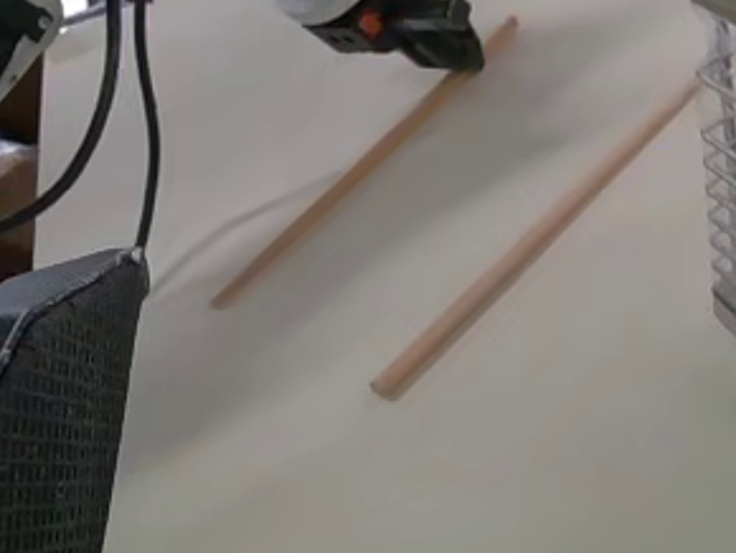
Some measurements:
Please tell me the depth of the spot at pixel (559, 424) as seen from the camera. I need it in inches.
12.9 in
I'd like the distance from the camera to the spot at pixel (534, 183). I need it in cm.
43.1 cm
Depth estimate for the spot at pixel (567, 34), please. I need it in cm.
52.0 cm
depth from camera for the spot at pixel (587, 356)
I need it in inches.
13.7 in
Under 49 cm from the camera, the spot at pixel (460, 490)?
Yep
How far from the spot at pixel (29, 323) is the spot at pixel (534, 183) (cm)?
37.2 cm
